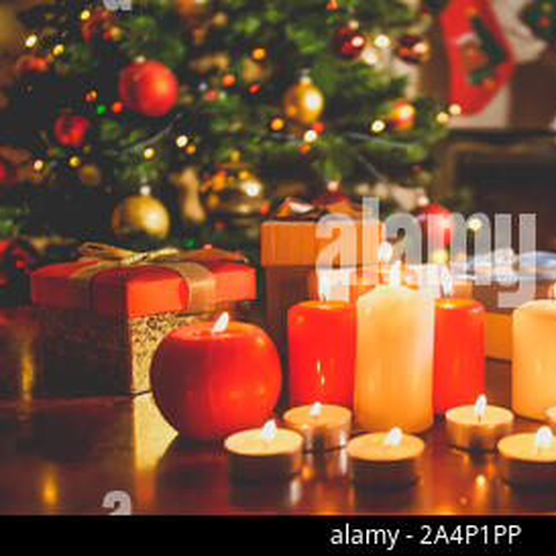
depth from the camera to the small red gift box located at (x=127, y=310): 28.3 inches
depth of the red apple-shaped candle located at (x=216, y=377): 25.3 inches
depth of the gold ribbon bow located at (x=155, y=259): 31.2 inches
